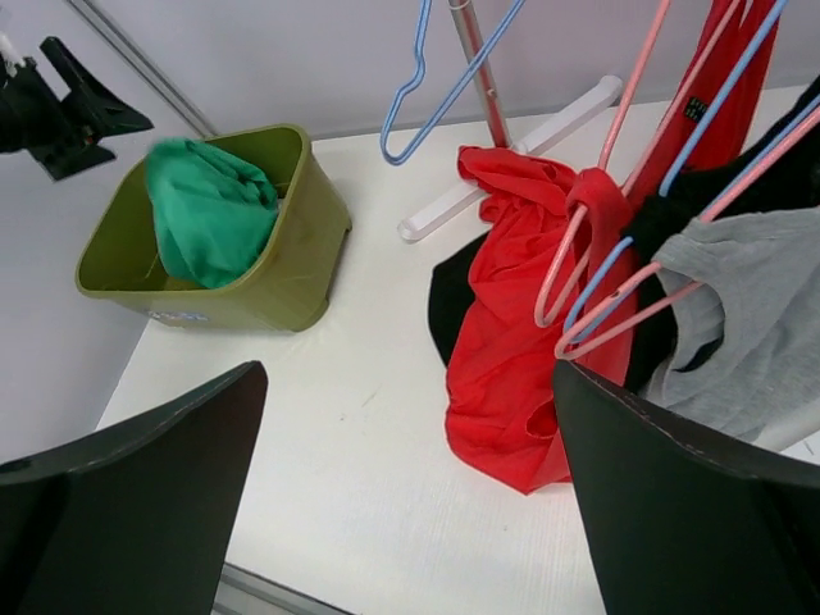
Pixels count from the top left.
Determine the left-right offset of the gray shirt @ (756, 320) from the fingertips. I need it in centimetres. A rough figure will do. Use signs: + is right.
23
What is the projected distance from the fingertips to the gray shirt @ (756, 320) along the approach direction, in centimetres? A rough figure will do.
12
